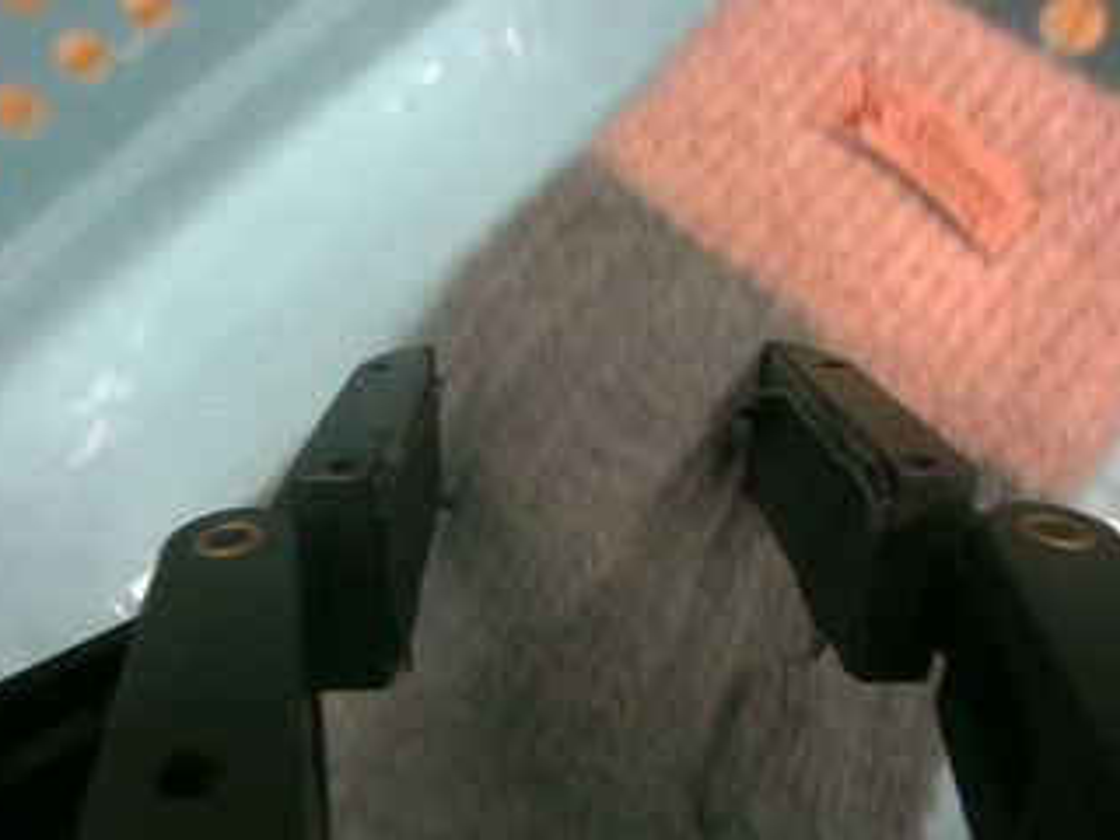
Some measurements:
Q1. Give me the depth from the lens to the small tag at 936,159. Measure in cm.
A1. 10.4 centimeters

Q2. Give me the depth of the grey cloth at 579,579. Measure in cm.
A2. 10.1 centimeters

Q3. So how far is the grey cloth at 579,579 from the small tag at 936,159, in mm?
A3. 75 millimeters

